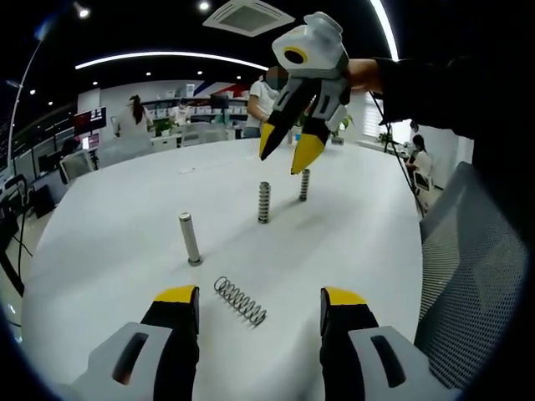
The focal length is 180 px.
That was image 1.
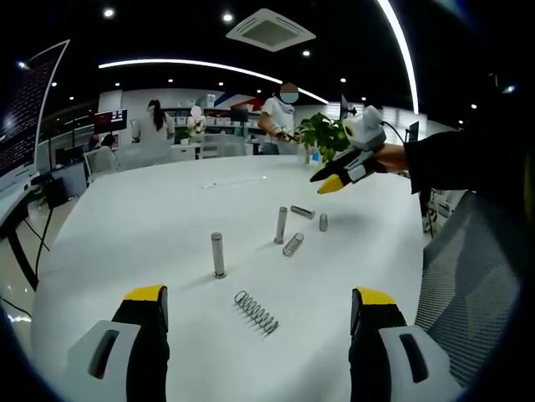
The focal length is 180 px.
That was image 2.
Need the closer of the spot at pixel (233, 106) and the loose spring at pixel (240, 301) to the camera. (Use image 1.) loose spring at pixel (240, 301)
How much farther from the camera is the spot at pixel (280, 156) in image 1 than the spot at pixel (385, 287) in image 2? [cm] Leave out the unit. 55
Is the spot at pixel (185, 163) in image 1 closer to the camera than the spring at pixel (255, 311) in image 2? No
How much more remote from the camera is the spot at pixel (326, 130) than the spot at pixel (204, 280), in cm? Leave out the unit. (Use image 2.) 63
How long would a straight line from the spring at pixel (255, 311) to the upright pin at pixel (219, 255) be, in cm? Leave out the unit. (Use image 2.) 7
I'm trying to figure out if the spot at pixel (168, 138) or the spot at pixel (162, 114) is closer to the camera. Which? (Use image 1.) spot at pixel (168, 138)
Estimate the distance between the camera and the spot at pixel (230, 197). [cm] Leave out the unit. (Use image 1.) 34
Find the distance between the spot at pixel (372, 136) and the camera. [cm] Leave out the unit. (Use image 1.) 381
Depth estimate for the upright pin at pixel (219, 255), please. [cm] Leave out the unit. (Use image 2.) 19
